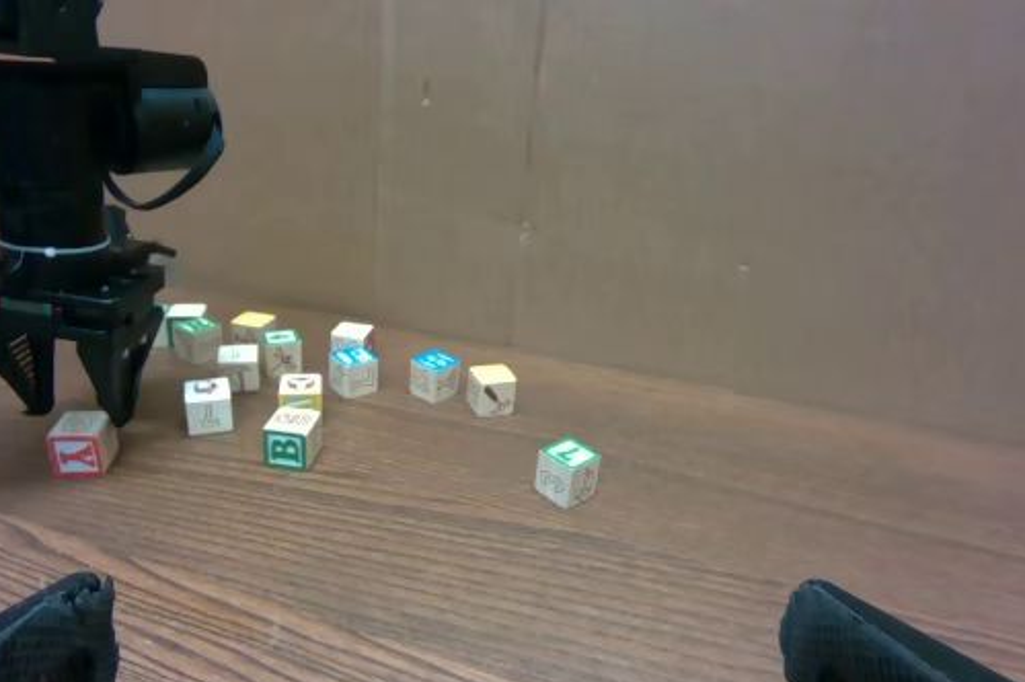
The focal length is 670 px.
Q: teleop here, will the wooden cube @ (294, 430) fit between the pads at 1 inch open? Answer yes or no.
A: no
